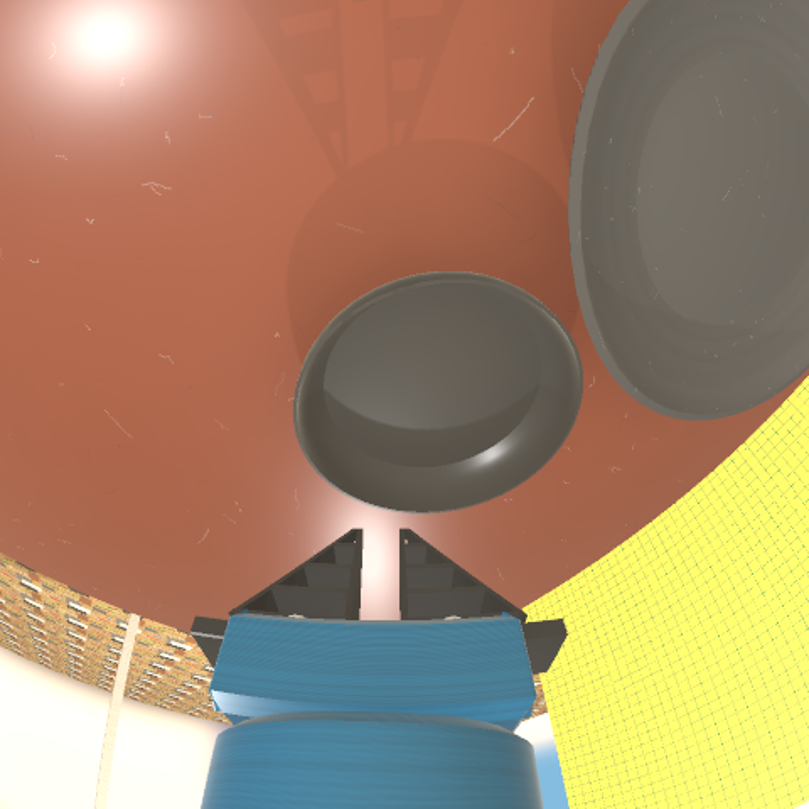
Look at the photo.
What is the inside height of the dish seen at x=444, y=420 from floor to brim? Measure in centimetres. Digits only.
2
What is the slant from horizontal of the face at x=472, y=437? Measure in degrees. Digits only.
0
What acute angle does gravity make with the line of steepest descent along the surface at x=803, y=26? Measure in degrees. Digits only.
60
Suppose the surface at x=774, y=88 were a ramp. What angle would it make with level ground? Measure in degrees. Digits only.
0
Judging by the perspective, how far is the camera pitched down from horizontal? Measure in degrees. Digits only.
52
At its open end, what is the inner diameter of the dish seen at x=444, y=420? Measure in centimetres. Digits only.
11
